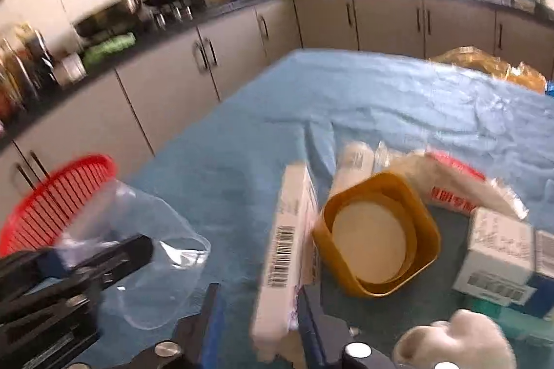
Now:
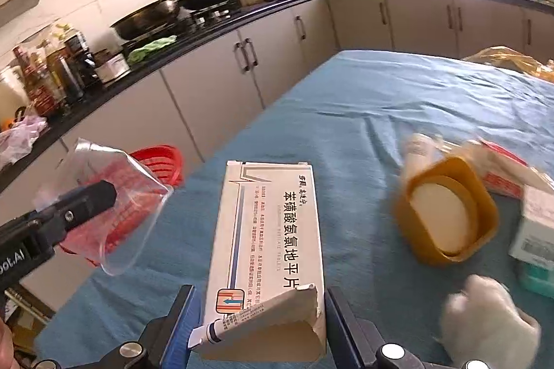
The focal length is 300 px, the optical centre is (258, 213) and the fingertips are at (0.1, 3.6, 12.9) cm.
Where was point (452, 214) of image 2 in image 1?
[384, 238]
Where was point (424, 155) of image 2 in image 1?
[359, 168]
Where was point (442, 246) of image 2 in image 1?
[366, 276]
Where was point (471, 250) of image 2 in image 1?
[401, 281]
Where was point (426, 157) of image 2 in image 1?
[361, 171]
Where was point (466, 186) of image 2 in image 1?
[403, 205]
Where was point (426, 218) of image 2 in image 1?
[345, 245]
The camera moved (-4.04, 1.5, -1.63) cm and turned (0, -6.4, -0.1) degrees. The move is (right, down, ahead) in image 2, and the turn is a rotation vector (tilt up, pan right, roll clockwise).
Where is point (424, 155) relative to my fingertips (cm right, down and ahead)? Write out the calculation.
Same point in image 1: (359, 168)
Lens distortion: too large to triangulate
Estimated depth ~ 21.8 cm
Right of the camera ~ 13.8 cm
Down from the camera ~ -4.9 cm
Offset = (right, down, depth) - fingertips = (13.8, -4.9, 21.8) - (0.1, 3.6, 12.9) = (13.7, -8.5, 8.9) cm
Between the fingers? no
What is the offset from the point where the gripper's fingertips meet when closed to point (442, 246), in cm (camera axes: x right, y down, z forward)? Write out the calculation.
Same point in image 1: (366, 276)
Lens distortion: too large to triangulate
Estimated depth ~ 17.5 cm
Right of the camera ~ 12.5 cm
Down from the camera ~ 2.2 cm
Offset = (right, down, depth) - fingertips = (12.5, 2.2, 17.5) - (0.1, 3.6, 12.9) = (12.4, -1.4, 4.6) cm
Between the fingers? no
